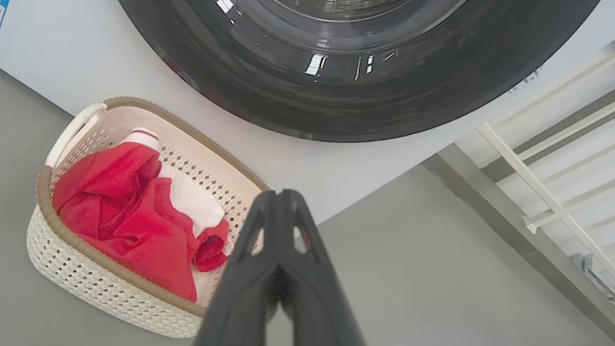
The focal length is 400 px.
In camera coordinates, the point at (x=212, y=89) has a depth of 44.0 centimetres.
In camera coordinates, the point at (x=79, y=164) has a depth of 43.3 centimetres.
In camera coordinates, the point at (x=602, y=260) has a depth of 184.8 centimetres.
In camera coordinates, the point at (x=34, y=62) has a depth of 47.7 centimetres.
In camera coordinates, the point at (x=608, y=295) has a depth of 196.8 centimetres.
